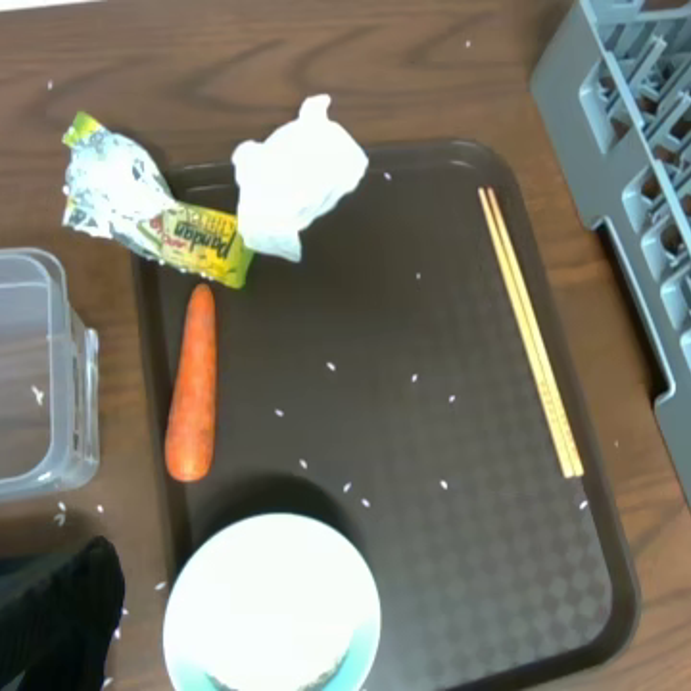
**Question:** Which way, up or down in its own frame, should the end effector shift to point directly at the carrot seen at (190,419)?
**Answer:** Move the gripper down.

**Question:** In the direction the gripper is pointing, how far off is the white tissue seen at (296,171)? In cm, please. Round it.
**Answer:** 41 centimetres or so.

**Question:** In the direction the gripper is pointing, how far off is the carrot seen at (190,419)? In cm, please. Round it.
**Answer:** 26 centimetres or so.

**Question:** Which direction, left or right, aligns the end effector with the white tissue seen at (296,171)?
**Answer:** The answer is left.

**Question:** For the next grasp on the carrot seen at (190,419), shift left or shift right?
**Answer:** Hmm, left.

